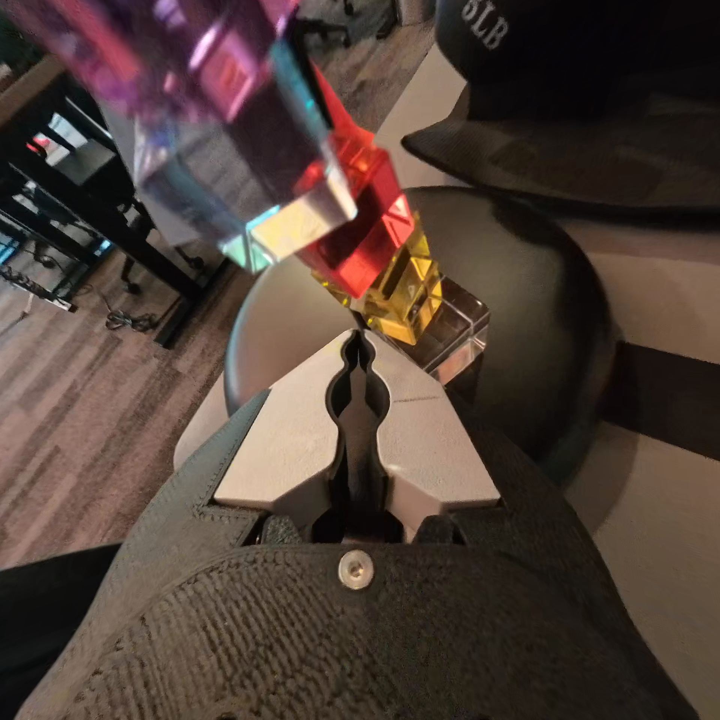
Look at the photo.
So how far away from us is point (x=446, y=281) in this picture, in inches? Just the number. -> 5
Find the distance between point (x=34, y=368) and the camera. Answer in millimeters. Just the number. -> 1604
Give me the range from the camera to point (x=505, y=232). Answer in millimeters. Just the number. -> 181
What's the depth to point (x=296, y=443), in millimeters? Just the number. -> 78
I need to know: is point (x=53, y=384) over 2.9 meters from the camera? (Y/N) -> N
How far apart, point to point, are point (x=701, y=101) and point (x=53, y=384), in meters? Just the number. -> 2.19
